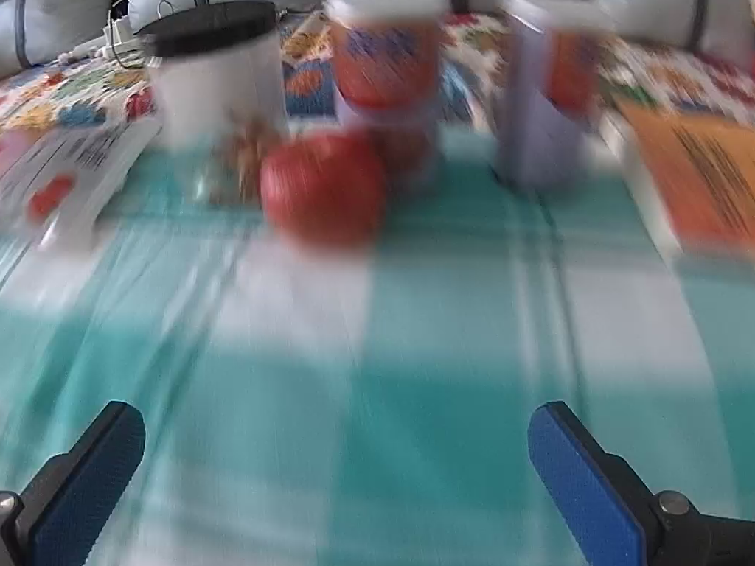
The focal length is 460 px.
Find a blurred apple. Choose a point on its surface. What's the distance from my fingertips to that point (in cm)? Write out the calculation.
Where the fingertips would meet: at (338, 399), depth ≈ 12.9 cm
Blurred apple: at (324, 192), depth ≈ 20.9 cm
Forward = object depth - fingertip depth = 20.9 - 12.9 = 8.0 cm
Right of the fingertips ≈ -0.6 cm
Down from the fingertips ≈ -7.4 cm
Straight-line distance = √(forward² + right² + down²) = √(8.0² + (-0.6)² + (-7.4)²) = 10.9 cm
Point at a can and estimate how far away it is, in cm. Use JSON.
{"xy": [545, 93], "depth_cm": 21.3}
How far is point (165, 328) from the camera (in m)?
0.214
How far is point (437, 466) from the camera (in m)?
0.156
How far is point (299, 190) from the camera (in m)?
0.211
